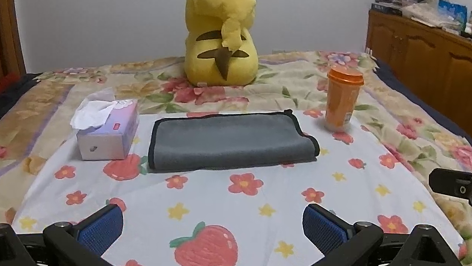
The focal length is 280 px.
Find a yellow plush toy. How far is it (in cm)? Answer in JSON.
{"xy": [221, 31], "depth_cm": 79.8}
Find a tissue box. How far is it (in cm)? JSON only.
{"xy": [107, 129], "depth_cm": 47.5}
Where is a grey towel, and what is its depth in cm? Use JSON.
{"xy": [231, 140], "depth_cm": 52.6}
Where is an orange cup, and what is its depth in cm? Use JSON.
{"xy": [343, 99], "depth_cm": 54.6}
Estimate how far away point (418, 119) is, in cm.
68.7
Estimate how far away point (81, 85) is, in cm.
87.2
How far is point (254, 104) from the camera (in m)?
0.75
